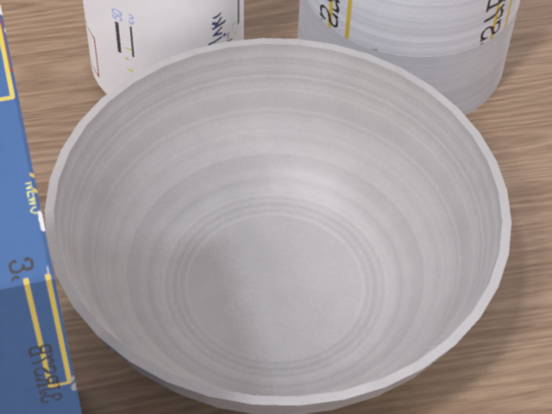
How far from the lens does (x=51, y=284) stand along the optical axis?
23.6 centimetres

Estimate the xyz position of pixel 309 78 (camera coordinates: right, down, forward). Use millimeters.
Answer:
(12, -48, 458)

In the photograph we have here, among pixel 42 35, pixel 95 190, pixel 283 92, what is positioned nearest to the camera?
pixel 95 190

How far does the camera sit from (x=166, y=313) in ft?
1.420

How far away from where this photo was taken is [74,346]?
0.430m

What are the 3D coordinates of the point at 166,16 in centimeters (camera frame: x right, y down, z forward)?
(-4.0, -6.9, 45.0)

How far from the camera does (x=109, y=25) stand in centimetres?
46.2

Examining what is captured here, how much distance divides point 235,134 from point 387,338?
0.099 meters

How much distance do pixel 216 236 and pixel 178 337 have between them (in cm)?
4.7

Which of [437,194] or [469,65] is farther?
[469,65]

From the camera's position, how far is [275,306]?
1.436 feet

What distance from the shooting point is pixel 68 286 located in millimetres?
383

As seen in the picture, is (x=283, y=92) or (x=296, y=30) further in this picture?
(x=296, y=30)

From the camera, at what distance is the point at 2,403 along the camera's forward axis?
264 mm

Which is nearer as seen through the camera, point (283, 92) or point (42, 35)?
point (283, 92)

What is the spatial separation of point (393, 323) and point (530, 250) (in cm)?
6.8

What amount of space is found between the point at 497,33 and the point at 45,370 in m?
0.273

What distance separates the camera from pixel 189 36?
46.1 centimetres

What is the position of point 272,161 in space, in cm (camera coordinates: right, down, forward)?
(-0.1, -1.7, 46.8)

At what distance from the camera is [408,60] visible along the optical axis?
46.8 cm

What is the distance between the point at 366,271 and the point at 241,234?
0.160 feet

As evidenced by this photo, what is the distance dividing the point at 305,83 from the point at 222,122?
3.4 cm

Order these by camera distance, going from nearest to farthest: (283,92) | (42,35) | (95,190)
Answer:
1. (95,190)
2. (283,92)
3. (42,35)
